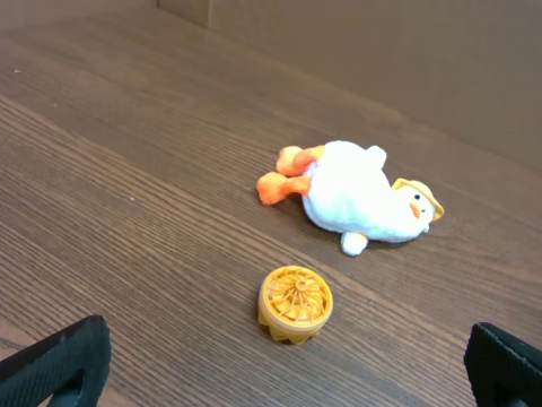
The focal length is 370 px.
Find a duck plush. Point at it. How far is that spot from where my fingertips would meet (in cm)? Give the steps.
Where the fingertips would meet: at (286, 335), depth ≈ 9.5 cm
Duck plush: at (365, 209), depth ≈ 31.0 cm
Ahead = object depth - fingertip depth = 31.0 - 9.5 = 21.5 cm
Right of the fingertips ≈ 6.4 cm
Down from the fingertips ≈ -3.0 cm
Distance = sqrt(ahead^2 + right^2 + down^2) = sqrt(21.5^2 + 6.4^2 + (-3.0)^2) = 22.6 cm
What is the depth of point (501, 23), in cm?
47.5
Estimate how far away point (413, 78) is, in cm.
55.4
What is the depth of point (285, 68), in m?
0.606
